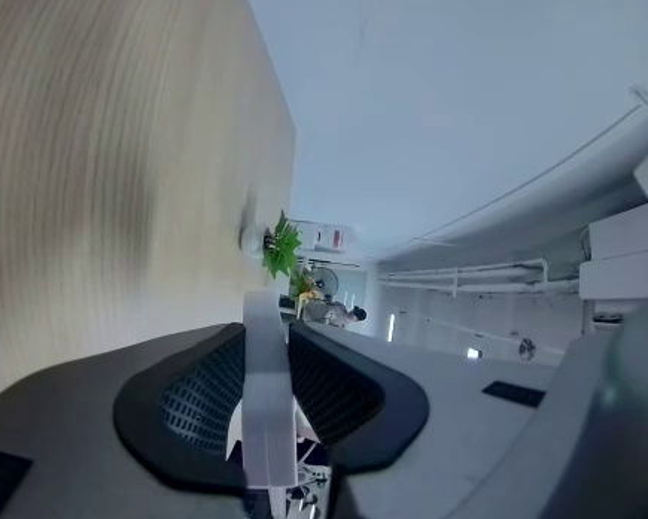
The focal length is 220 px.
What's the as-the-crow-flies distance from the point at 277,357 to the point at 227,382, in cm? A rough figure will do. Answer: It comes to 3 centimetres.
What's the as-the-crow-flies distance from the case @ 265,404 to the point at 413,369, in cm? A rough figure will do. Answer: It comes to 7 centimetres.
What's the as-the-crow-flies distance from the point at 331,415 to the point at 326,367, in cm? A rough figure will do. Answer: It comes to 2 centimetres.
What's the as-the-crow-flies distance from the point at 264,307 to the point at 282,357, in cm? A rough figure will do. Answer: It comes to 3 centimetres.
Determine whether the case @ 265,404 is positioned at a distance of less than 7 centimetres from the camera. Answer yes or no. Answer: no
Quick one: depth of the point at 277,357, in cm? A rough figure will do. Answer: The depth is 11 centimetres.
